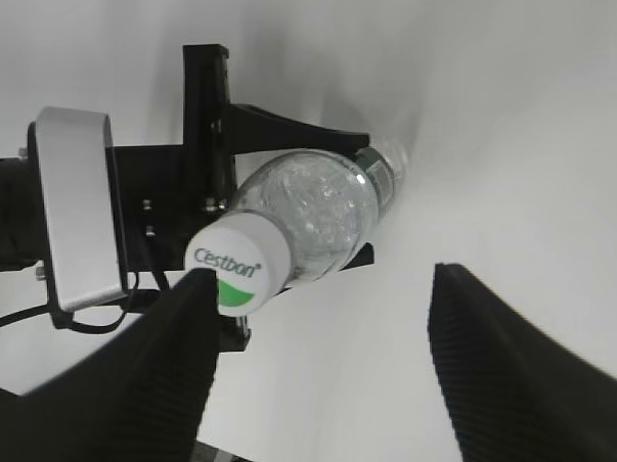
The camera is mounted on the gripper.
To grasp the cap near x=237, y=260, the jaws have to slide left.
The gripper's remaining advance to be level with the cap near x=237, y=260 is 0.046 m.
